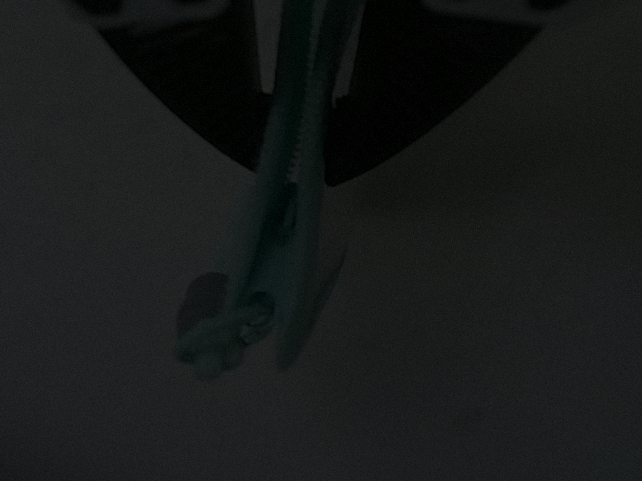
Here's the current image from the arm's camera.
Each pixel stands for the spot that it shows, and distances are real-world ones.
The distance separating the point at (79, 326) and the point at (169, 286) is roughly 2.6 inches.
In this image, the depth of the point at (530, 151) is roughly 13.6 inches.
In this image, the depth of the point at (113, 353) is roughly 14.0 inches.
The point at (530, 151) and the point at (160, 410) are 11.5 inches apart.
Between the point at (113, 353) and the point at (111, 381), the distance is 0.8 inches.
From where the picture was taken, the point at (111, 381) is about 14.2 inches away.
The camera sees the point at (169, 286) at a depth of 13.7 inches.
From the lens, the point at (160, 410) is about 14.5 inches away.
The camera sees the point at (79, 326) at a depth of 13.8 inches.
